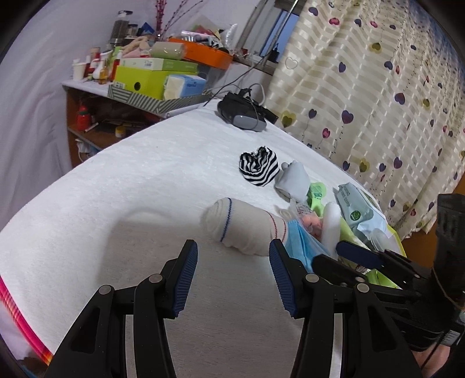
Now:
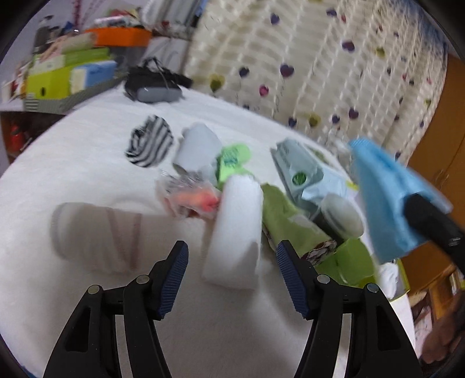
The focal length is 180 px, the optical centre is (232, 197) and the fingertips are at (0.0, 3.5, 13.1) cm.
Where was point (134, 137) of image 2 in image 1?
[244, 158]
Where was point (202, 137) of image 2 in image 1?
[302, 173]
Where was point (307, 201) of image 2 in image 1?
[360, 232]
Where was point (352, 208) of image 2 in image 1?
[389, 241]
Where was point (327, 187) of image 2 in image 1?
[374, 224]
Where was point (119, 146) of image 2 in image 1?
[229, 161]
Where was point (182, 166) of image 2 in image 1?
[289, 193]
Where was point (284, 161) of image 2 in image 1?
[344, 200]
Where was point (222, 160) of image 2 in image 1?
[313, 193]
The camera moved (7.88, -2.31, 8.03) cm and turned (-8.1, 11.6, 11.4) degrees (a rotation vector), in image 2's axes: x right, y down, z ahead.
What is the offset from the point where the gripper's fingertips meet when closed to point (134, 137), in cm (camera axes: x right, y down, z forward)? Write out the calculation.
In image 1: (244, 158)
Lens distortion: too large to triangulate
Depth by eye: about 20.8 cm
Right of the camera: about -13.3 cm
Down from the camera: about -8.1 cm
Offset = (right, down, depth) - fingertips = (-13.3, -8.1, 20.8) - (0.0, 3.5, 13.1) = (-13.3, -11.6, 7.7) cm
Between the fingers? no
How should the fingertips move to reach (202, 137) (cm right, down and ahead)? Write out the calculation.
In image 1: (302, 173)
Lens distortion: too large to triangulate
Depth by eye: about 20.8 cm
Right of the camera: about -3.6 cm
Down from the camera: about -7.3 cm
Offset = (right, down, depth) - fingertips = (-3.6, -7.3, 20.8) - (0.0, 3.5, 13.1) = (-3.6, -10.8, 7.7) cm
Between the fingers? no
